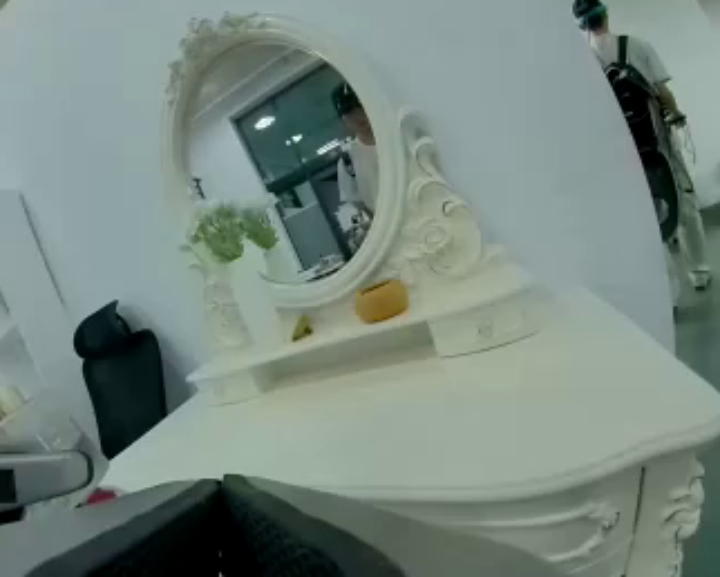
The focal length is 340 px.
Input: How far into the scene is pixel (16, 336), counting from the camera? Measure in inches.
Output: 34.3 in
Input: distance from camera to pixel (14, 200)? Measure in inches.
Output: 37.3 in
Input: Could you estimate how far pixel (461, 220) is from the camera? Measure in inches.
Output: 25.7 in
Input: Now determine: pixel (535, 287) or pixel (247, 314), which is farther from the camera?
Output: Pixel (247, 314)
Input: Estimate the distance that separates pixel (495, 325) and pixel (461, 220). Measure in inches.
Output: 8.0 in
Input: From where the camera stands, is pixel (144, 405) or pixel (495, 325) closer?
Output: Pixel (495, 325)
Input: Please compute the straight-line distance between pixel (247, 314) and pixel (535, 287). Measure in inches.
Output: 20.6 in
